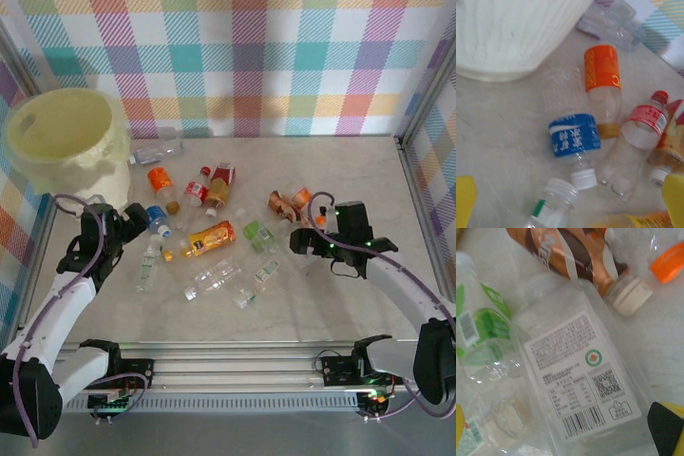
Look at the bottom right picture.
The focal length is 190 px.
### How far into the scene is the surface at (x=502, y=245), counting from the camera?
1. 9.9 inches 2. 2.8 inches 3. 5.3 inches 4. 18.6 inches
1

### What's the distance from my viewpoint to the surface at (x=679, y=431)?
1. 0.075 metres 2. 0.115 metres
1

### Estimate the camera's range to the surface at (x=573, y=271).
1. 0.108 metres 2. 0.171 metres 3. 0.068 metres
2

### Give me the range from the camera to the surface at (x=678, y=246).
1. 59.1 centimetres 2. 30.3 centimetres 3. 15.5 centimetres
3

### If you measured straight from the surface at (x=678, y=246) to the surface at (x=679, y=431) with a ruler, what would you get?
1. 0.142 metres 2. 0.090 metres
1

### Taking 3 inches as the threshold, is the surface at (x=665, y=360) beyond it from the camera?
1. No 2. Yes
2

